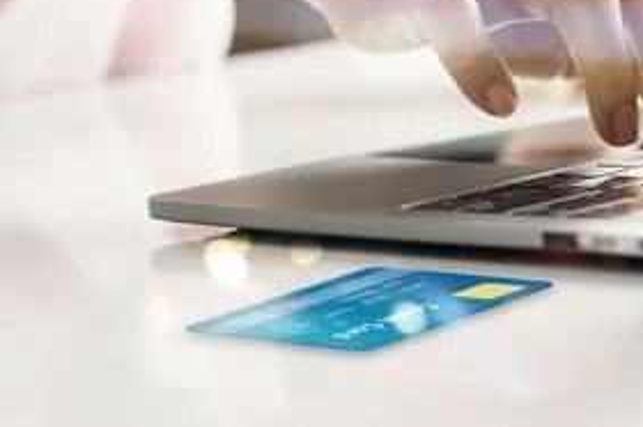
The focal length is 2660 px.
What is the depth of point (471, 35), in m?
0.835
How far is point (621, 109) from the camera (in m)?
0.817
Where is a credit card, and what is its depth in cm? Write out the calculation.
Position in the image: (368, 306)
Opposite edges: (189, 329), (547, 283)
Span in the image = sqrt((547 - 189)^2 + (329 - 283)^2) = 361 px
Actual span: about 9.4 cm
Distance from the camera = focal length * actual span / span in the image = 2660 * 9.4 / 361 = 69.3 cm
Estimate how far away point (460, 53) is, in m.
0.839
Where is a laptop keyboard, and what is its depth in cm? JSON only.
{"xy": [602, 189], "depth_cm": 77.8}
